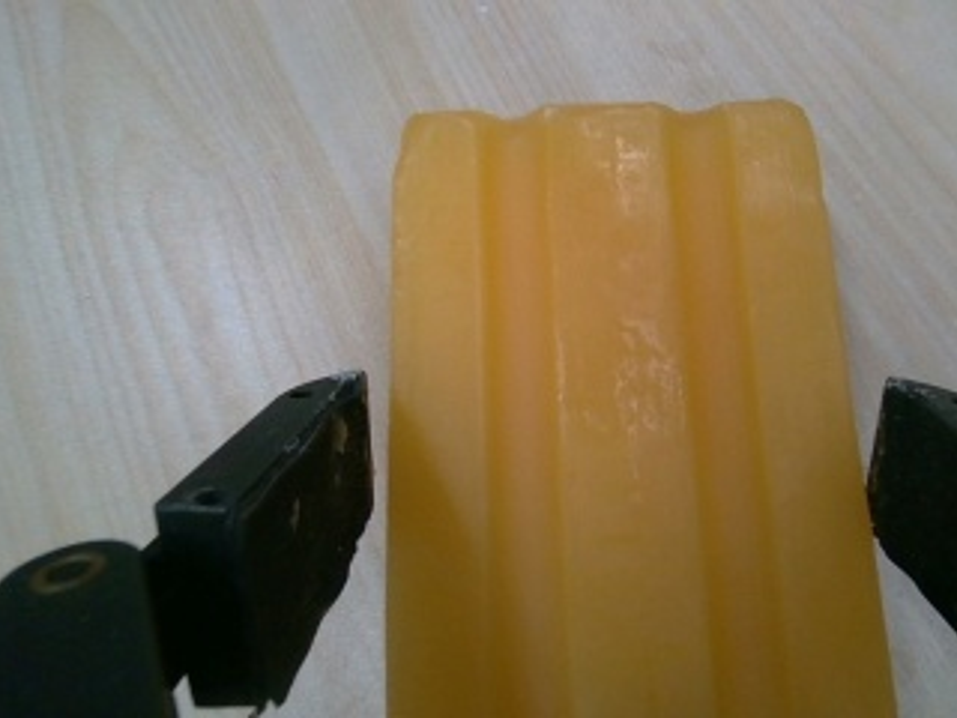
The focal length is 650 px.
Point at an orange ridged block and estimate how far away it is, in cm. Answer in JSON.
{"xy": [626, 420], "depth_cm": 9.9}
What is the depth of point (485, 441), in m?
0.10
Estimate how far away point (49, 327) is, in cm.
13.4
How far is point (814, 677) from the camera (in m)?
0.09
